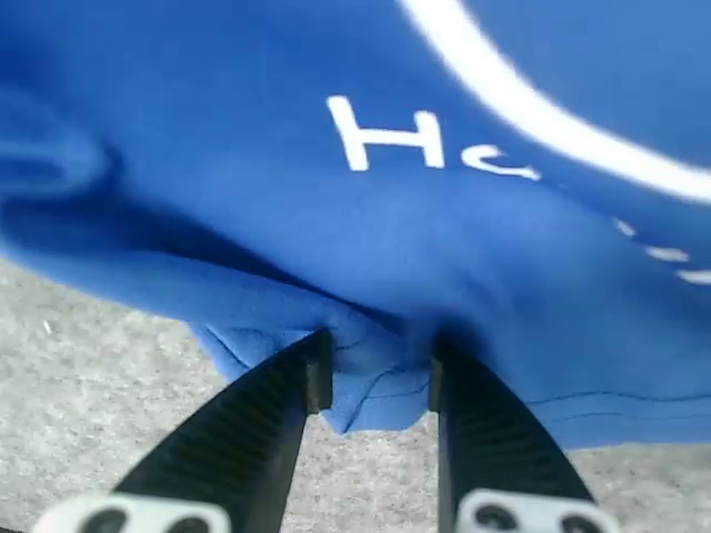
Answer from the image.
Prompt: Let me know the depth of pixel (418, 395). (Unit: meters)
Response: That's 0.128 meters.

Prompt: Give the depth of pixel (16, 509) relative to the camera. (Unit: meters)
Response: Roughly 0.190 meters from the viewpoint.

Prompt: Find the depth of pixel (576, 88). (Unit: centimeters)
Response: Somewhere near 8.6 centimeters.

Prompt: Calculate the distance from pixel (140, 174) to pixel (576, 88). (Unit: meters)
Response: About 0.086 meters.

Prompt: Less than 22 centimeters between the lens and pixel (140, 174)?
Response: yes

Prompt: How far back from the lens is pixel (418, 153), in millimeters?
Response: About 97 millimeters.

